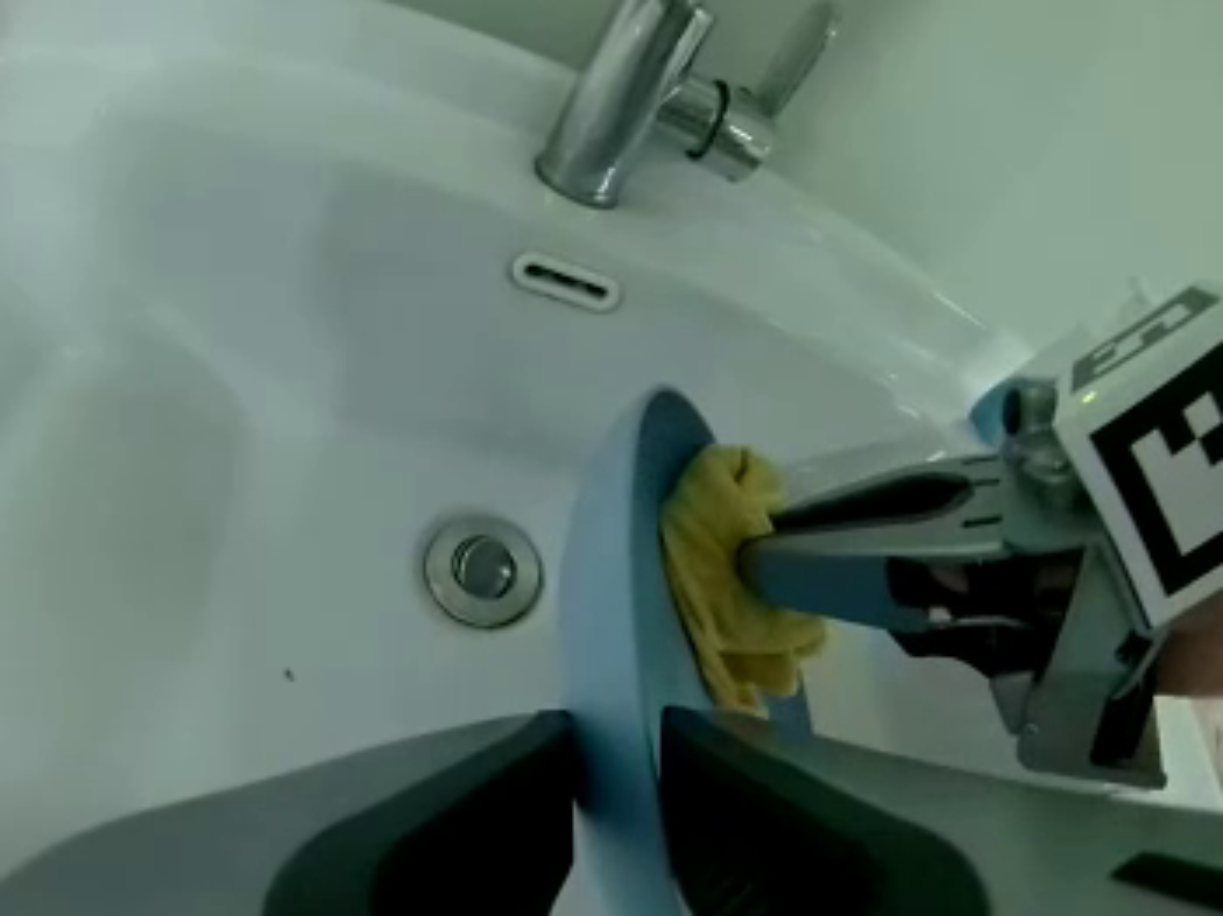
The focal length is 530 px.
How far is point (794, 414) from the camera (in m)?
0.319
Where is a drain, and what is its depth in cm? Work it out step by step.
Position in the image: (480, 564)
Edges: (482, 515), (482, 627)
Size in the image = 627 − 515 = 112 px
Real size ≈ 5.9 cm
Depth = focal length × real size / size in the image = 530 × 5.9 / 112 = 27.9 cm
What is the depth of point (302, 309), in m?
0.227
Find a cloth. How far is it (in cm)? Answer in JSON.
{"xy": [753, 652], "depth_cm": 19.9}
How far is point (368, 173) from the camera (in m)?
0.195
